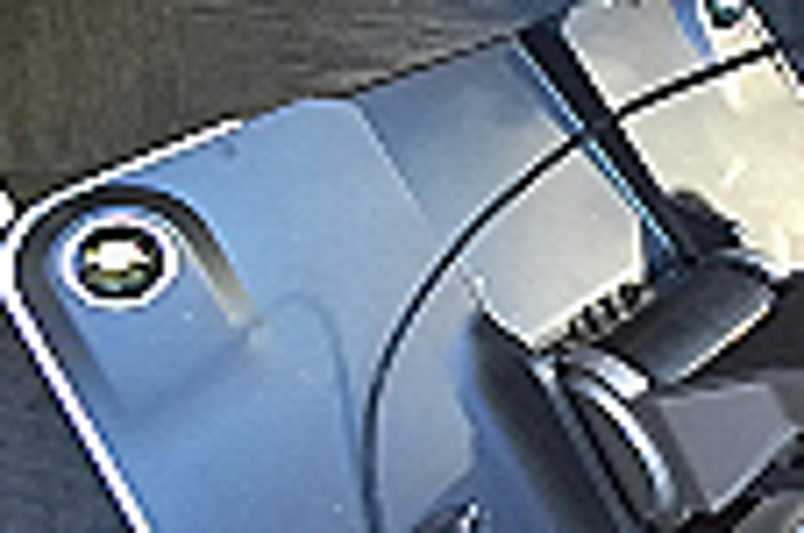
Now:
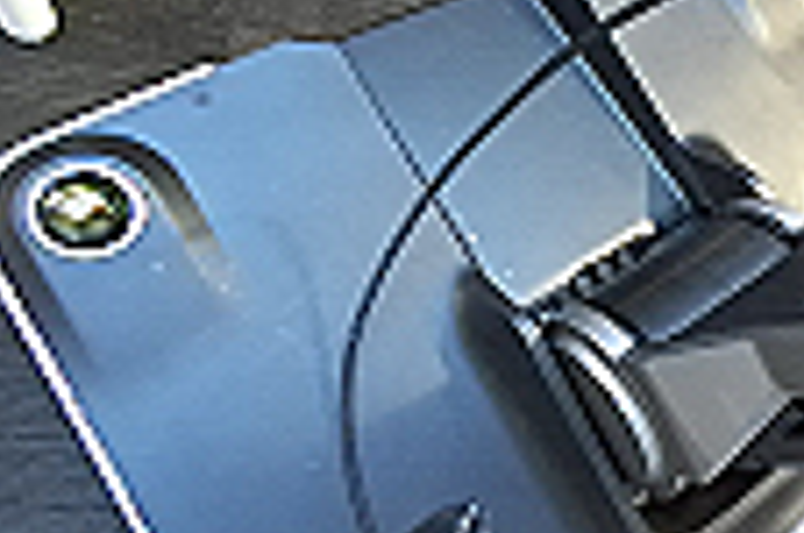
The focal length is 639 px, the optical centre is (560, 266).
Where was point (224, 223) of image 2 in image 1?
[251, 274]
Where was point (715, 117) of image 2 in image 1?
[696, 171]
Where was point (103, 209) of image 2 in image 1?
[139, 260]
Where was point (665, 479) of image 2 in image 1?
[672, 510]
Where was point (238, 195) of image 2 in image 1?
[264, 245]
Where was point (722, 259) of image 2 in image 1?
[719, 306]
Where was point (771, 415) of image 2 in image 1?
[778, 450]
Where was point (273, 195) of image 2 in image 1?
[298, 245]
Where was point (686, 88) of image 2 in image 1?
[671, 146]
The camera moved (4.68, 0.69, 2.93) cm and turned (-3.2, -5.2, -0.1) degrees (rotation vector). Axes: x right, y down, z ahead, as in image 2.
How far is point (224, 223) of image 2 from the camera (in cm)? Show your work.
In image 1: (251, 274)
Lens distortion: small
With the camera's turn undone = (251, 274) rotated by (3.2, 5.2, 0.1) degrees = (320, 238)
Parallax in x = 320 − 224 = 96 px
Pixels from centre = 320 − 560 = -240 px
Depth = (focal length × move right − pixels from centre × move ahead) / parallax = (639 × 4.68 − (-240) × 2.93) / 96 = (2990.52 − (-703.2)) / 96 = 3693.72 / 96 = 38.5 cm
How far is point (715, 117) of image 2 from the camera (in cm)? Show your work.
In image 1: (696, 171)
Lens distortion: small
With the camera's turn undone = (696, 171) rotated by (3.2, 5.2, 0.1) degrees = (760, 132)
Parallax in x = 760 − 715 = 45 px
Pixels from centre = 760 − 560 = 200 px
Depth = (focal length × move right − pixels from centre × move ahead) / parallax = (639 × 4.68 − 200 × 2.93) / 45 = (2990.52 − 586) / 45 = 2404.52 / 45 = 53.4 cm
